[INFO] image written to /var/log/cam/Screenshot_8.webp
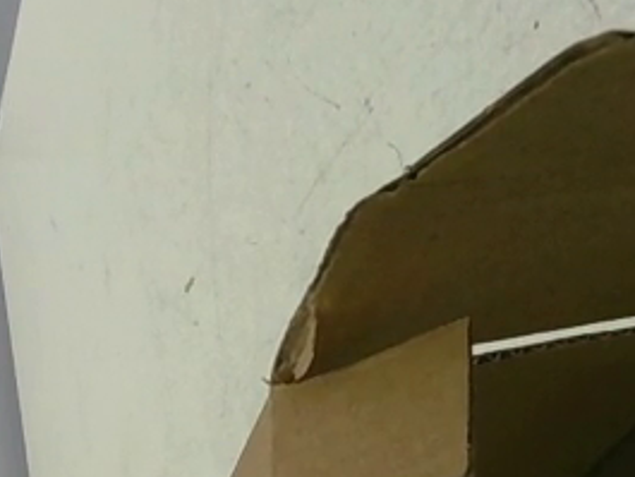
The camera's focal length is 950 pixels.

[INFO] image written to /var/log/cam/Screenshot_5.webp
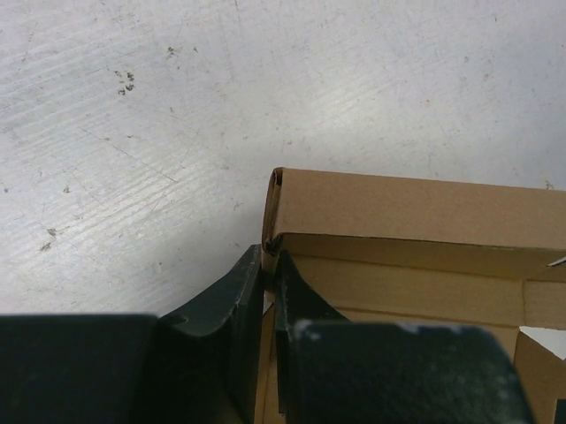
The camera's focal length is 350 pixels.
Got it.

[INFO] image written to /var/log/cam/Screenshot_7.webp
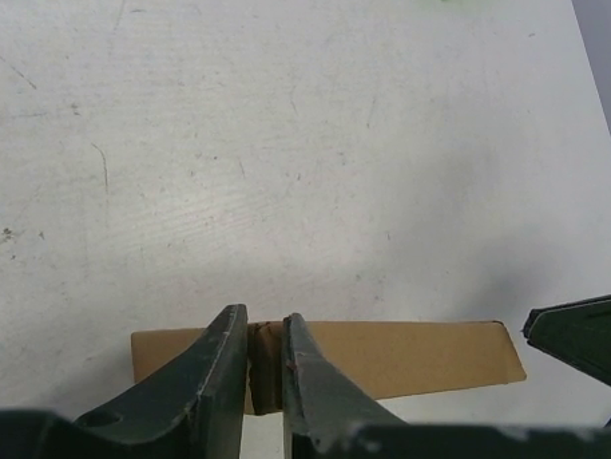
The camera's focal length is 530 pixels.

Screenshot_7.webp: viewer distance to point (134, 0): 0.236 m
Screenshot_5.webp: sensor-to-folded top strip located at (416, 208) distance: 0.105 m
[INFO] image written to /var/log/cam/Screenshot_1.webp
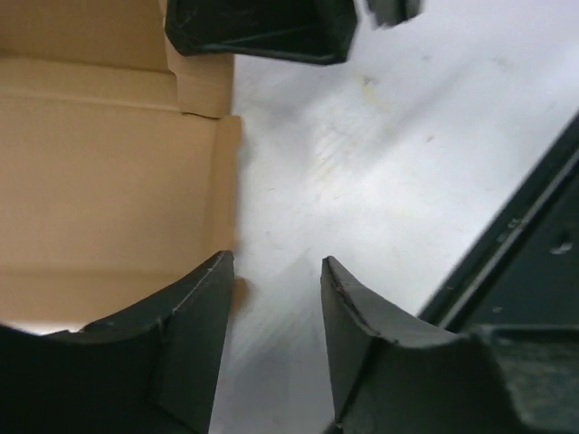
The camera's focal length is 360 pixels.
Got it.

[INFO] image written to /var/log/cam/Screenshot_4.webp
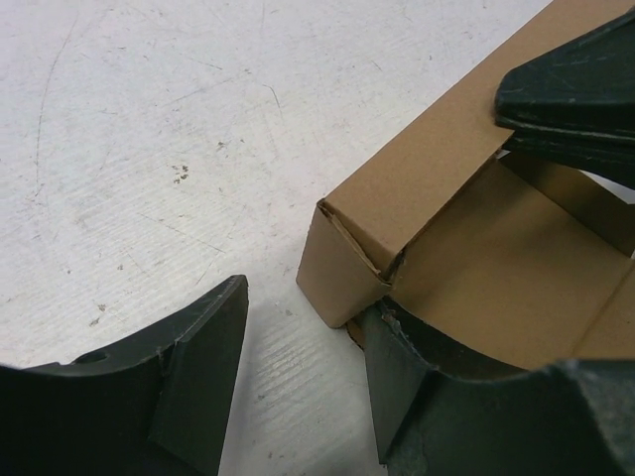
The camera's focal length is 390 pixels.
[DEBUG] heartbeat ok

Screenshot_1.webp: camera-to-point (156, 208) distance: 0.165 m
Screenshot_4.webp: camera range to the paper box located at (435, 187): 0.098 m
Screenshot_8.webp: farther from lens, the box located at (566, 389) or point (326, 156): point (326, 156)
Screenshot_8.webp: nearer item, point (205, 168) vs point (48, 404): point (205, 168)
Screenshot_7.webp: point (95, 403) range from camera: 0.189 m
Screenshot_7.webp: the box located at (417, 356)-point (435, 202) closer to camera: the box located at (417, 356)
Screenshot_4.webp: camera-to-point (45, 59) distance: 0.233 m
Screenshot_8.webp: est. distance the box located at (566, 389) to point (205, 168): 0.250 m
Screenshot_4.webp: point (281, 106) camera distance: 0.222 m
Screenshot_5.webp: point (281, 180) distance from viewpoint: 0.107 m
